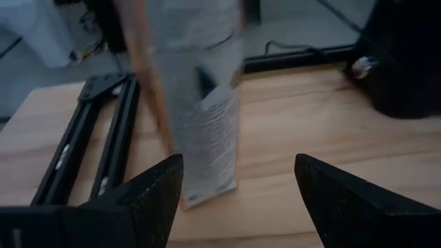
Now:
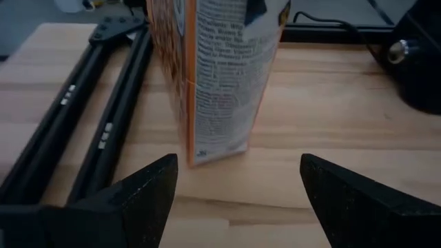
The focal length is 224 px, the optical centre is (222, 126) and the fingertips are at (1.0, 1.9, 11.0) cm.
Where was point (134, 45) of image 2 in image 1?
[120, 97]
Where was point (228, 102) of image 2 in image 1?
[205, 156]
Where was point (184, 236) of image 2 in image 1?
out of view
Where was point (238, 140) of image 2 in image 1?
[225, 180]
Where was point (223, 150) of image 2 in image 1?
[213, 191]
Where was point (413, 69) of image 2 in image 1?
[377, 82]
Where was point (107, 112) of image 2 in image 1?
[102, 165]
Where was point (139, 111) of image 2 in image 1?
[131, 162]
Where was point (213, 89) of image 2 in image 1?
[188, 147]
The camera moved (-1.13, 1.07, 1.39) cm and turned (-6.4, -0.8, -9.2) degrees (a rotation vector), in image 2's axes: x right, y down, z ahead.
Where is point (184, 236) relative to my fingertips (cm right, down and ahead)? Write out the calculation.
Same point in image 1: out of view, so can't triangulate
Depth ~ 16.9 cm
Right of the camera = (x - centre x) * depth / focal length = (184 - 222) * 16.9 / 224 = -2.9 cm
Down from the camera = (y - centre y) * depth / focal length = (236 - 126) * 16.9 / 224 = 8.3 cm
Offset = (right, down, depth) - fingertips = (-2.9, 8.3, 16.9) - (1.0, 1.9, 11.0) = (-3.9, 6.4, 5.9) cm
Would closing now pinch that exact spot? no
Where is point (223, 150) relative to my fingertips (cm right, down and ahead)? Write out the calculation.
Same point in image 1: (213, 191)
Lens distortion: small, but the shift is too small to rely on once the turn is undone
Depth ~ 18.2 cm
Right of the camera = (x - centre x) * depth / focal length = (223 - 222) * 18.2 / 224 = 0.1 cm
Down from the camera = (y - centre y) * depth / focal length = (150 - 126) * 18.2 / 224 = 1.9 cm
Offset = (right, down, depth) - fingertips = (0.1, 1.9, 18.2) - (1.0, 1.9, 11.0) = (-0.9, 0.0, 7.2) cm
Would closing now pinch that exact spot? no
